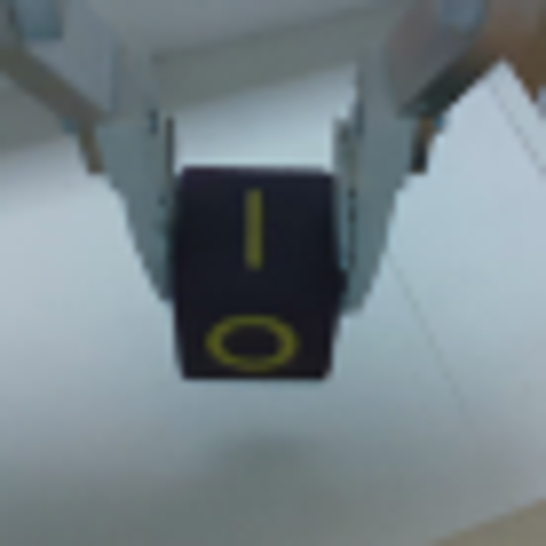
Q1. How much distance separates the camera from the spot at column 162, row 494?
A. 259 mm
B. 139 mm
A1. A.

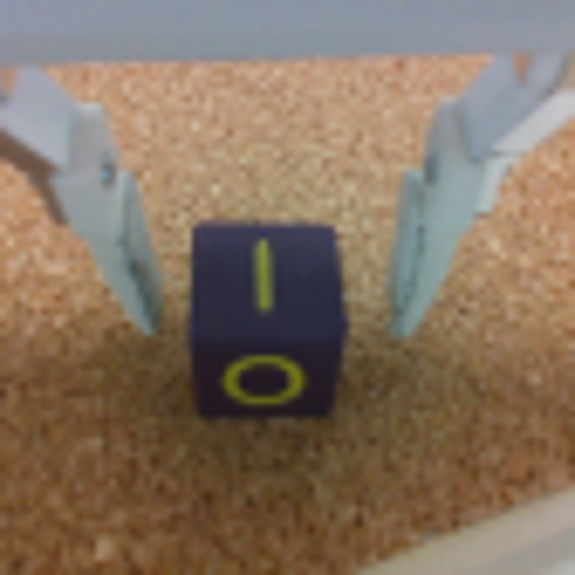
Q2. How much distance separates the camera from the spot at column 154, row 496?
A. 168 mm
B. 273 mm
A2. A.

